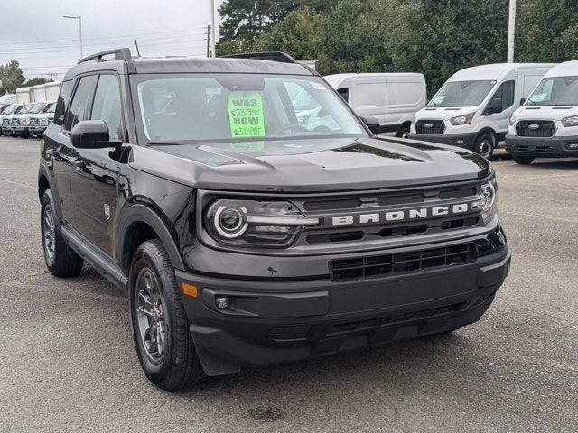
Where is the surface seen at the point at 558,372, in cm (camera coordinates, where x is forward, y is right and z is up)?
(376, 151, -87)

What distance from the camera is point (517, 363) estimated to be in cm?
389

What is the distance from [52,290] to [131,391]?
7.61 feet

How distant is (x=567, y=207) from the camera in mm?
9234

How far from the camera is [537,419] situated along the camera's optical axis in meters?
3.23

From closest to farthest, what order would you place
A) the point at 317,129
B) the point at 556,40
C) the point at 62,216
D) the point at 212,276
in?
the point at 212,276 < the point at 317,129 < the point at 62,216 < the point at 556,40

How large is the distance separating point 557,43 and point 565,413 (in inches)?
771

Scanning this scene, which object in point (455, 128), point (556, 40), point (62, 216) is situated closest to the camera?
point (62, 216)

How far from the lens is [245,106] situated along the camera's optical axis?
445cm

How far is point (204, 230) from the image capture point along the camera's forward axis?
307cm

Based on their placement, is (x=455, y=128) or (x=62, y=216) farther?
(x=455, y=128)

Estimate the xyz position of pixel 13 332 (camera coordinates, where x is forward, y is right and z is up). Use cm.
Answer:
(462, -190, -80)

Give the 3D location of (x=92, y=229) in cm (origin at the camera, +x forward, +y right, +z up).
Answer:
(460, -135, -9)

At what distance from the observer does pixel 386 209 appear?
3.12 metres

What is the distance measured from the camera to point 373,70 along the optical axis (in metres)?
28.9

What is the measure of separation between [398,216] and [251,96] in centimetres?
179

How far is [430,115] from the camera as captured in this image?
55.7ft

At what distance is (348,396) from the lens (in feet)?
11.5

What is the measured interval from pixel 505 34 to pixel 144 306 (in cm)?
2254

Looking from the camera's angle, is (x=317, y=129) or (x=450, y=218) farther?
(x=317, y=129)

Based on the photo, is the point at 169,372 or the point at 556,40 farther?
the point at 556,40

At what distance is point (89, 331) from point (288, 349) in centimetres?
199

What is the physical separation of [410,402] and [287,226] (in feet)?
3.83
